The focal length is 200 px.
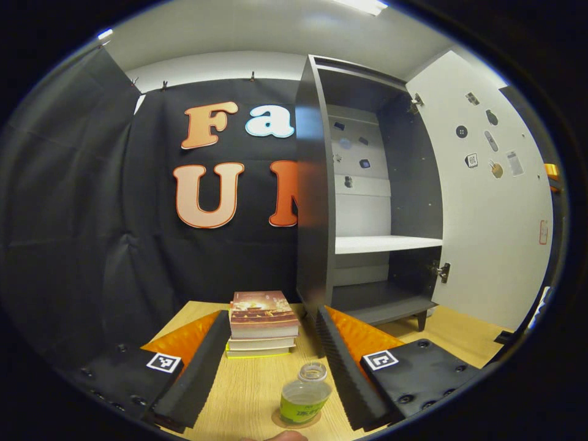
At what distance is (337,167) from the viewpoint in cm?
67.8

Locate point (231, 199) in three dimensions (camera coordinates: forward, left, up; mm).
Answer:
(776, 258, 100)

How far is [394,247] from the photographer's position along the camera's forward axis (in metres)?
0.387

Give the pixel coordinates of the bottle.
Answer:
(305,395)

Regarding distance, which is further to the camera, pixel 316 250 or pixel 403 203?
pixel 403 203

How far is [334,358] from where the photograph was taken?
0.083 metres

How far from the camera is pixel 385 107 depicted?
0.628m

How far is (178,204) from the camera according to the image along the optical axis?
74.2 centimetres

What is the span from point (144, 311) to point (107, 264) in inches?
12.67

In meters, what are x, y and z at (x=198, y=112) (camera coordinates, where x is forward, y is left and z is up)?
(0.770, 0.466, 0.636)

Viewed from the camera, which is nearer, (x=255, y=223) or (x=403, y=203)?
(x=403, y=203)

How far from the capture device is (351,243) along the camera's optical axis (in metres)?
0.441

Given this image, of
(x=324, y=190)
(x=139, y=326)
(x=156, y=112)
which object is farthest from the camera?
(x=156, y=112)

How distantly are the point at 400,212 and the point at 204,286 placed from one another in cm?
89.2

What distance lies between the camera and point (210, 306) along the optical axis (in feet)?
2.301

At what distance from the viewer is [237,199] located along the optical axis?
0.782 meters

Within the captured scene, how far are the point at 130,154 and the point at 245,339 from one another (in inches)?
39.06

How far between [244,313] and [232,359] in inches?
6.38

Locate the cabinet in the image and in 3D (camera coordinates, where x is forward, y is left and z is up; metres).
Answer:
[370,202], at (0.684, -0.286, 0.075)
